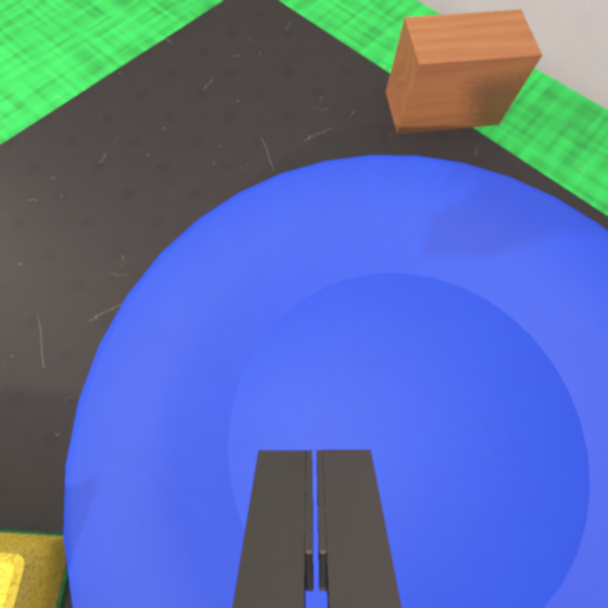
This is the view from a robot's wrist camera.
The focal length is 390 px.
the point at (413,193) depth from viewpoint: 197 mm
the block at (459,70) depth value: 196 mm
line length the plate at (357,352) to the block at (459,70): 150 mm
the point at (13,286) vs the point at (531,537) farther: The point at (13,286)
distance from camera to the point at (190,76): 245 mm
estimated 3D distance, the point at (53,339) to the point at (190,76): 176 mm
the point at (369,352) depth: 182 mm
